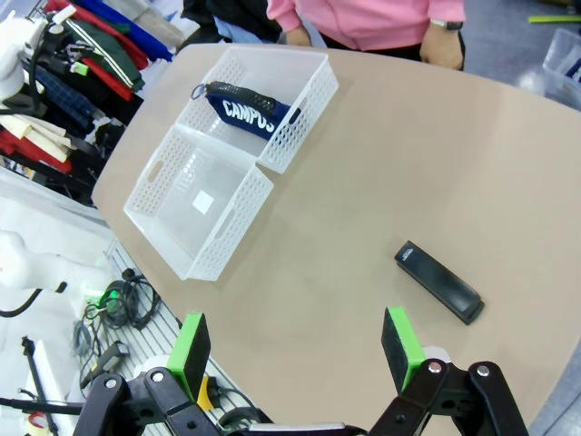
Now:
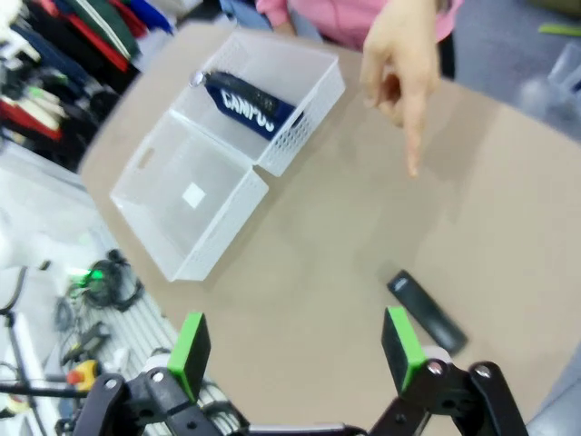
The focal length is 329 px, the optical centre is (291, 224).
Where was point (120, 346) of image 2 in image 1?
[138, 363]
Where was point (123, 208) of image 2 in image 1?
[134, 219]
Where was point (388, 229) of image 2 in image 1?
[392, 208]
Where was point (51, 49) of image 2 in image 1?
[55, 82]
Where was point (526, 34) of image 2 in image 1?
[516, 26]
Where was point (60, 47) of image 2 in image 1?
[65, 81]
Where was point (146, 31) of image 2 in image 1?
[148, 61]
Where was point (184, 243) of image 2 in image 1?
[196, 248]
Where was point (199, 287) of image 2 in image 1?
[211, 288]
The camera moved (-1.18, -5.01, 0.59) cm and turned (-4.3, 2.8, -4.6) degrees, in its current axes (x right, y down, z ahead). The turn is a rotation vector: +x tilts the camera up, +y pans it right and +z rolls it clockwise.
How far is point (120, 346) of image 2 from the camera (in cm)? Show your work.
Same point in image 1: (138, 363)
Lens distortion: too large to triangulate
Estimated depth ≈ 77.0 cm
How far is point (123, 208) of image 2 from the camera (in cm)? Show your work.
Same point in image 1: (134, 219)
Lens distortion: too large to triangulate
Estimated depth ≈ 58.7 cm
